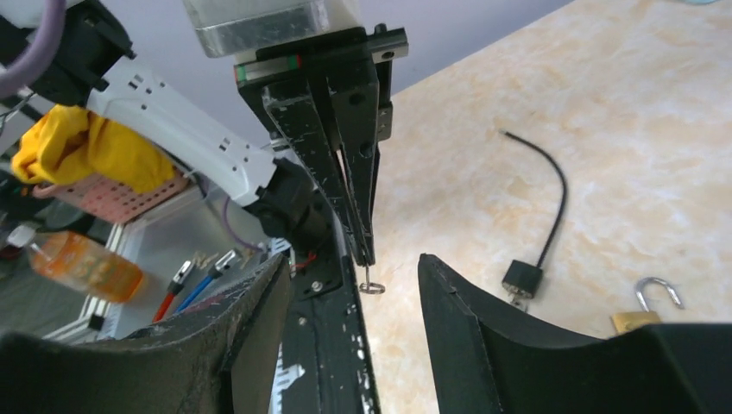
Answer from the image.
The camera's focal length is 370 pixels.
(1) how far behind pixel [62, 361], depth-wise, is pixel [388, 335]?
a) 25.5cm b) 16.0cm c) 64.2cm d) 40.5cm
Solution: d
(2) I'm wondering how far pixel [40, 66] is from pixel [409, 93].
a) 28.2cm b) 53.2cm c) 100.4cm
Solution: b
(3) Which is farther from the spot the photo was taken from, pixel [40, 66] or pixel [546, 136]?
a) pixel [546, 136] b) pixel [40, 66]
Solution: a
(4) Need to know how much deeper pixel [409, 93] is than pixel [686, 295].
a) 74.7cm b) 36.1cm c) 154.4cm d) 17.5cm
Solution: b
